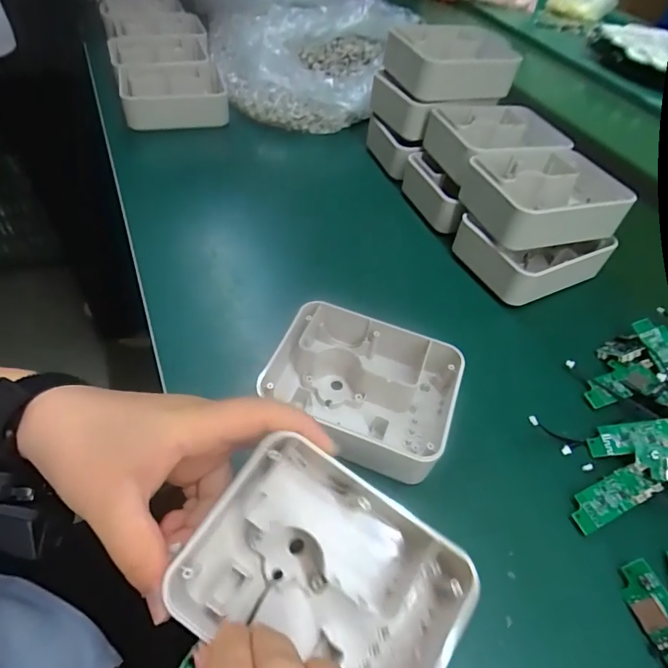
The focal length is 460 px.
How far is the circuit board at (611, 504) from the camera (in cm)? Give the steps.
Opposite edges: (580, 531), (660, 483)
True size ≈ 6.3 cm
Size in the image = sqrt((660 - 580)^2 + (531 - 483)^2) = 93 px
Distance = focal length * true size / size in the image = 460 * 6.3 / 93 = 31.2 cm
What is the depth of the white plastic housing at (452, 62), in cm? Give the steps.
Opposite edges: (382, 61), (521, 61)
True size ≈ 15.4 cm
Size in the image = 521 - 382 = 139 px
Distance = focal length * true size / size in the image = 460 * 15.4 / 139 = 51.0 cm
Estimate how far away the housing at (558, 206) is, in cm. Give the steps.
Opposite edges: (460, 201), (636, 197)
True size ≈ 16.4 cm
Size in the image = sqrt((636 - 460)^2 + (201 - 197)^2) = 176 px
Distance = focal length * true size / size in the image = 460 * 16.4 / 176 = 42.9 cm
